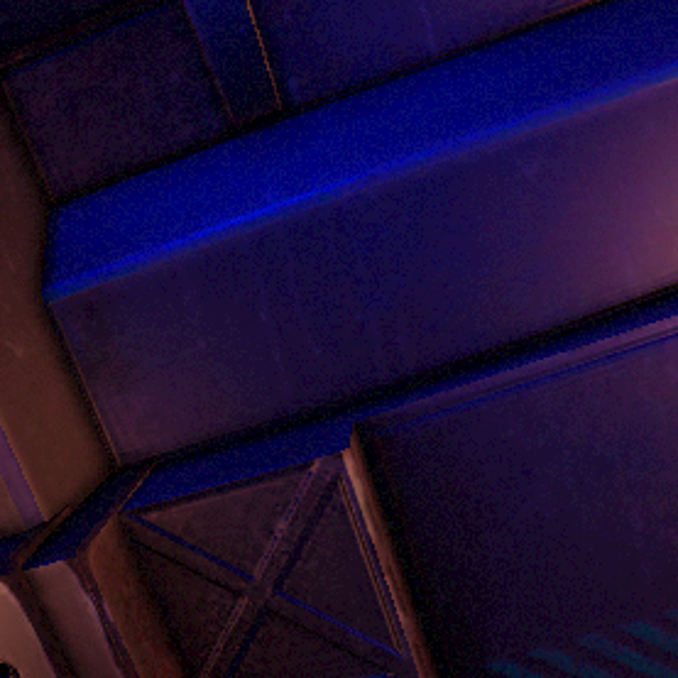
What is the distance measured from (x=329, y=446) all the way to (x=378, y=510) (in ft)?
0.45

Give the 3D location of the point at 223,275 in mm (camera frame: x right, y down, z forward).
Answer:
(-192, -97, 1301)

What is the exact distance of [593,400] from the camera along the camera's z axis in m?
1.23

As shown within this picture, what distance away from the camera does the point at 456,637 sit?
1.28 metres

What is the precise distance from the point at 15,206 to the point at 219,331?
411 millimetres

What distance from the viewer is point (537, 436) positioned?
1.23m

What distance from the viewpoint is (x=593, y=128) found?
51.5 inches

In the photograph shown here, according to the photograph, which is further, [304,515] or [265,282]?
[265,282]

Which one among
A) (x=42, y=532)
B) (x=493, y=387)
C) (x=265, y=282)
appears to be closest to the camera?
(x=42, y=532)

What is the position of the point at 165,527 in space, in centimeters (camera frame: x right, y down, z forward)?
(-26, 29, 115)

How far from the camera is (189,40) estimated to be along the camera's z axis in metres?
1.40

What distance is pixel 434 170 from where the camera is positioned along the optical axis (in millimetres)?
1285

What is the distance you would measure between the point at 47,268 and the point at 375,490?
69cm

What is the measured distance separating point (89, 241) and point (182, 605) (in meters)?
0.65

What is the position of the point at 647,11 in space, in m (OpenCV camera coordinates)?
(0.52, -0.54, 1.42)

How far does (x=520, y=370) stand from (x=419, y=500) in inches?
10.1

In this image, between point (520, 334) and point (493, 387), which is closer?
point (493, 387)

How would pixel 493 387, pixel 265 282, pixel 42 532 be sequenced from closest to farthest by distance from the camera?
pixel 42 532 → pixel 493 387 → pixel 265 282

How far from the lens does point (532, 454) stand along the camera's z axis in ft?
4.06

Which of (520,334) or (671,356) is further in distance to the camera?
(520,334)

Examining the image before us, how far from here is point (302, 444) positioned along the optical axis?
1188mm

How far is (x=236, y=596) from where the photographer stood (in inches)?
45.5

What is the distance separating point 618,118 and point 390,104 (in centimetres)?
37
